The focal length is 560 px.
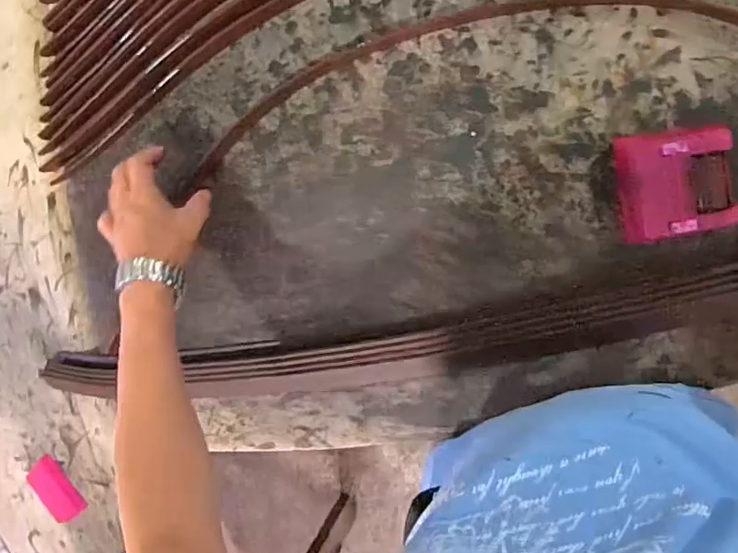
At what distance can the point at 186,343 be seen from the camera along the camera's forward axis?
2.007 ft

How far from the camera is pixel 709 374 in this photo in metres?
0.500

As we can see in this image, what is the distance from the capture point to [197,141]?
0.566m

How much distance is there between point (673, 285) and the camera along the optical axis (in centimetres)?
49.1

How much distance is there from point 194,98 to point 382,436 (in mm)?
409

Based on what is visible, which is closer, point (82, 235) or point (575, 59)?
point (575, 59)

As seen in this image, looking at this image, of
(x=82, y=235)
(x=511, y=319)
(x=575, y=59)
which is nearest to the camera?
(x=575, y=59)

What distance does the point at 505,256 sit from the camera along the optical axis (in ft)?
1.715

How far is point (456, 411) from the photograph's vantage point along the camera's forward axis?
56.4 cm

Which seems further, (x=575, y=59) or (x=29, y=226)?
(x=29, y=226)

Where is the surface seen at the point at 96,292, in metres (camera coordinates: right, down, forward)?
(-0.350, 0.029, 0.660)

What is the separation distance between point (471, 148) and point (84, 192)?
460 millimetres

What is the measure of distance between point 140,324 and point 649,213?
45.3 centimetres

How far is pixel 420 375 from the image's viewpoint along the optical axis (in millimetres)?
567

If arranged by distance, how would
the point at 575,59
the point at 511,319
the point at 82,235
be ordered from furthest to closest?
the point at 82,235, the point at 511,319, the point at 575,59

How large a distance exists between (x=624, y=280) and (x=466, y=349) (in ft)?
0.556

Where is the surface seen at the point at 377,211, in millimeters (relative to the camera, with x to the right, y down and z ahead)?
(8, -63, 541)

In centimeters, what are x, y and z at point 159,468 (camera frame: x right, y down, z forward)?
(-15.6, 14.3, 37.6)

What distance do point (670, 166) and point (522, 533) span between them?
1.114 feet

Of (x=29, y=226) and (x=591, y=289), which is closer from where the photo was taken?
(x=591, y=289)

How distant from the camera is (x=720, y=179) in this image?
43.6 centimetres

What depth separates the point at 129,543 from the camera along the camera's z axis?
345 millimetres

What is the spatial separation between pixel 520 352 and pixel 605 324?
3.49 inches
